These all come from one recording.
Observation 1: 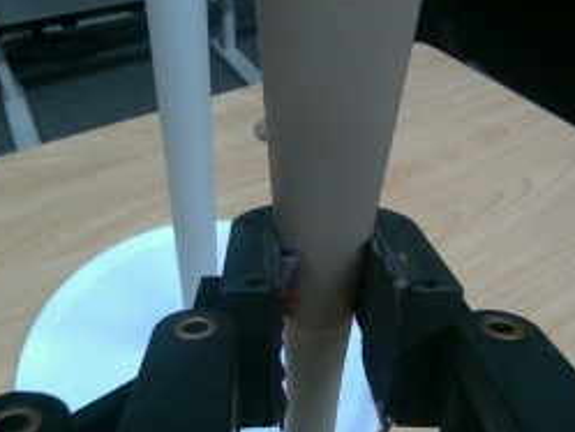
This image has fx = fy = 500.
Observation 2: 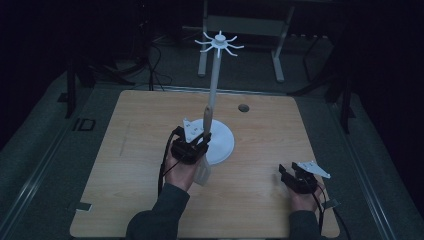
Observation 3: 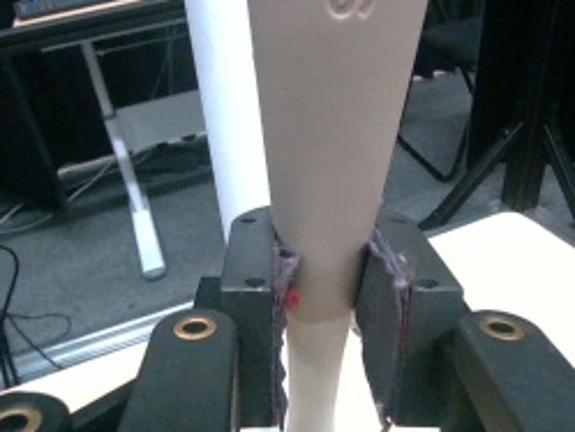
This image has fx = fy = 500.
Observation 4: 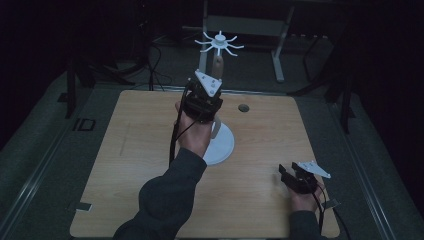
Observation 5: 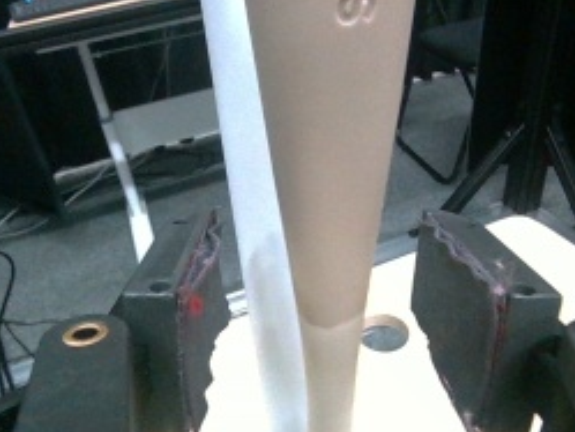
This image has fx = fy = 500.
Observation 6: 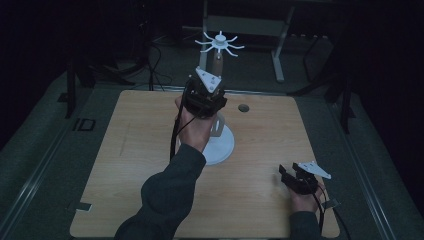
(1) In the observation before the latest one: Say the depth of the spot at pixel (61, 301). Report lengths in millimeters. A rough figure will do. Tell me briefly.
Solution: Relative to the camera, the spot at pixel (61, 301) sits at a depth of 1484 mm.
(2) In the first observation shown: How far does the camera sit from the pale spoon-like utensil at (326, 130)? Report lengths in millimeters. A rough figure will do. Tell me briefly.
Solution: The pale spoon-like utensil at (326, 130) has a depth from the camera of 75 mm.
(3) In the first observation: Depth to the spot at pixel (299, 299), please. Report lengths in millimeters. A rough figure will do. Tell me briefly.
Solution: The depth of the spot at pixel (299, 299) is 97 mm.
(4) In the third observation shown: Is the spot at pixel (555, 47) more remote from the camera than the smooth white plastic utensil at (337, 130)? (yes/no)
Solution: yes
